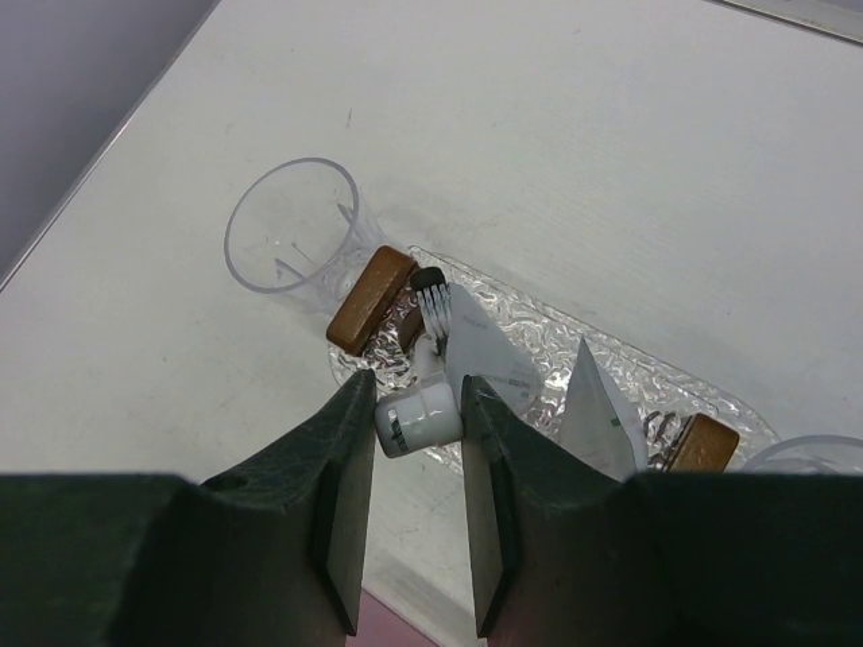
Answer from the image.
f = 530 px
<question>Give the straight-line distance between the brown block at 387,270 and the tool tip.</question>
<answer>136 mm</answer>
